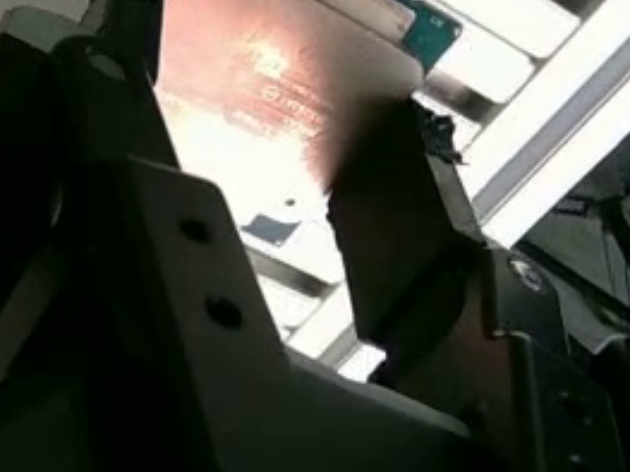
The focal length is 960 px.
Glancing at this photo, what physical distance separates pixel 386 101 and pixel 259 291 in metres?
0.072

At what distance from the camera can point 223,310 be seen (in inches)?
3.22

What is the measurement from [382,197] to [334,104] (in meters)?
0.016

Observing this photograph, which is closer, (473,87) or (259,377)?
(259,377)

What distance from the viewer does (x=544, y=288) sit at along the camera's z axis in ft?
0.409

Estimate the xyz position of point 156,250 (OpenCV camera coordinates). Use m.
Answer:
(-0.014, 0.001, 0.081)

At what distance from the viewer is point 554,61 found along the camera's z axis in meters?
0.262

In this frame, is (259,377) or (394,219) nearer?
(259,377)

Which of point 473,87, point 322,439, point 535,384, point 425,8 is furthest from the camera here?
point 473,87

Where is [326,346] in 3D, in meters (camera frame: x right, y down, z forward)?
(0.003, 0.036, 0.327)

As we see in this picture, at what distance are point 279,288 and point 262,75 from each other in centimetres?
17.0

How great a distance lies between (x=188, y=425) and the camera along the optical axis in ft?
0.225

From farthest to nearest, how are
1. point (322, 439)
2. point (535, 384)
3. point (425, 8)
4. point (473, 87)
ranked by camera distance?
point (473, 87), point (425, 8), point (535, 384), point (322, 439)

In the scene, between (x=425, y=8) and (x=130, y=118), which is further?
(x=425, y=8)

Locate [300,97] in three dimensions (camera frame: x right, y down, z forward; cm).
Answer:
(-0.2, -2.2, 14.8)

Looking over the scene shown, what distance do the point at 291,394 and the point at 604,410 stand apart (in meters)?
0.039

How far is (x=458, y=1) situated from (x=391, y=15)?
0.112 m

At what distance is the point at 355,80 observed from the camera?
0.147 metres

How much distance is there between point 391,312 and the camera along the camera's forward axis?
0.135 m

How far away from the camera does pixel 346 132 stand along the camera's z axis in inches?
6.02

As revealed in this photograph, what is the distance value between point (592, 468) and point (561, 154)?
20.2 cm

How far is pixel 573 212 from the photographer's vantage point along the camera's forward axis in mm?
1293

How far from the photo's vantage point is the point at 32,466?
68 mm
